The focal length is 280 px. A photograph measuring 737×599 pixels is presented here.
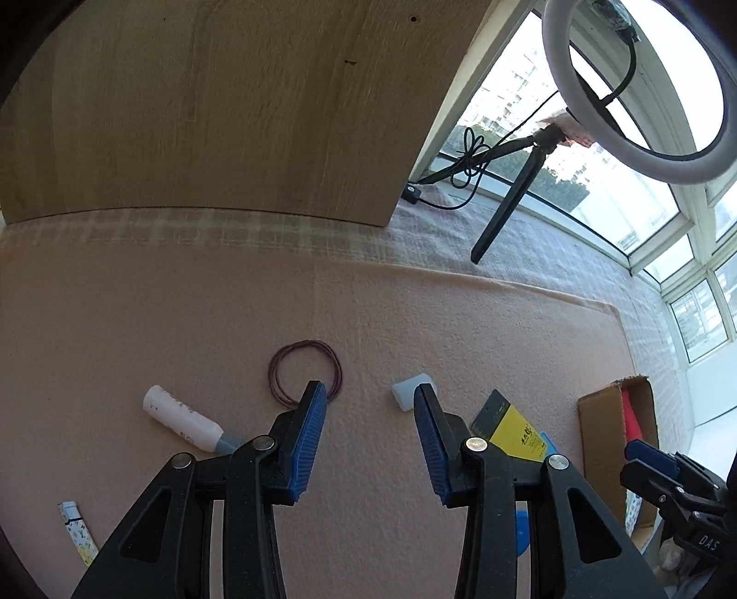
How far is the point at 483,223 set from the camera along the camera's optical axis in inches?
14.56

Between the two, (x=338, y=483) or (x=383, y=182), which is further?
(x=383, y=182)

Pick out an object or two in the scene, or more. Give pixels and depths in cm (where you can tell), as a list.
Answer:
- translucent cap [409, 392]
- patterned tube [78, 534]
- brown rubber band [303, 371]
- small white bottle [184, 422]: 13.3 cm

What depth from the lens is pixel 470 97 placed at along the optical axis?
0.253m

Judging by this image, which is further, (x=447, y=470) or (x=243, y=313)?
(x=243, y=313)

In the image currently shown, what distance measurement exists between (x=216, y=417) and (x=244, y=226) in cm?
16.7

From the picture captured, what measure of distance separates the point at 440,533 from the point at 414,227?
0.989 ft

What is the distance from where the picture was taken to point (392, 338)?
230 millimetres

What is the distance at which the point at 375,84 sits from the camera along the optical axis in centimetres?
16.7

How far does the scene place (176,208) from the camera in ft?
0.704

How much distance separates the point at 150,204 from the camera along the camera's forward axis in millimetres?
202

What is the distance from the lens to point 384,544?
0.493ft

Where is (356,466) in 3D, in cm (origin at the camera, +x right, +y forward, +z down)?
(-0.9, 17.3, 10.4)

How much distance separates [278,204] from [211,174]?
0.238ft

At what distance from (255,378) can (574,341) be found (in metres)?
0.395

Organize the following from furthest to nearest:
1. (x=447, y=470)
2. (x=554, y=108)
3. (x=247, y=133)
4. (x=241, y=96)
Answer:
(x=554, y=108) → (x=247, y=133) → (x=241, y=96) → (x=447, y=470)

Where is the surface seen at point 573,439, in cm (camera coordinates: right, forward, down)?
(24.0, 24.7, 14.8)

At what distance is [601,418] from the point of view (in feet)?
0.760
